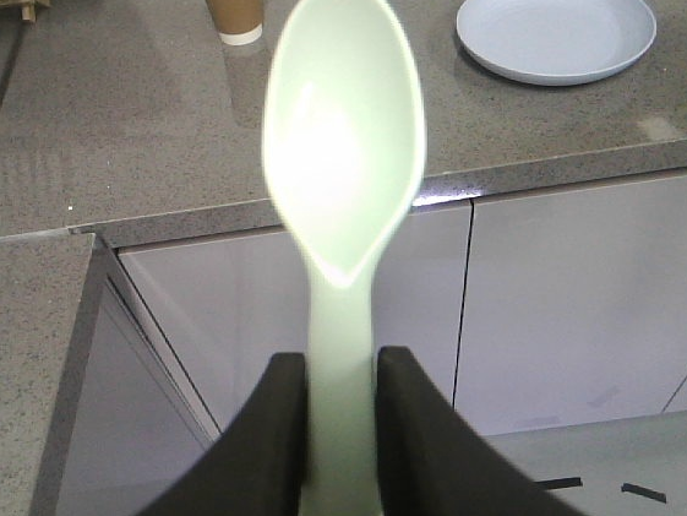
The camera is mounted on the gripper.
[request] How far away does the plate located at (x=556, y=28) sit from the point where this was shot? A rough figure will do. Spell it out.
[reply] seventy-three centimetres
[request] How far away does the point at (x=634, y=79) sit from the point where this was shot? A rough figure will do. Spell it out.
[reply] sixty-seven centimetres
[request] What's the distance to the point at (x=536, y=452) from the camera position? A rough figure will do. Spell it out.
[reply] one hundred twenty-seven centimetres
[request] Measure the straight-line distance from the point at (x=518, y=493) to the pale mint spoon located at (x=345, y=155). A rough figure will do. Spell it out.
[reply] ten centimetres
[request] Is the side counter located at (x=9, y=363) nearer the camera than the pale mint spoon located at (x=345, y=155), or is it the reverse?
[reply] the pale mint spoon
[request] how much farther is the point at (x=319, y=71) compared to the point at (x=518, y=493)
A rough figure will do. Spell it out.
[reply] nine centimetres
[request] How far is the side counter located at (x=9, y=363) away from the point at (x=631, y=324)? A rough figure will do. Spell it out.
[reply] seventy-nine centimetres
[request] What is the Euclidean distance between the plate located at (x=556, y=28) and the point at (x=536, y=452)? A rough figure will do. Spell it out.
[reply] eighty-eight centimetres
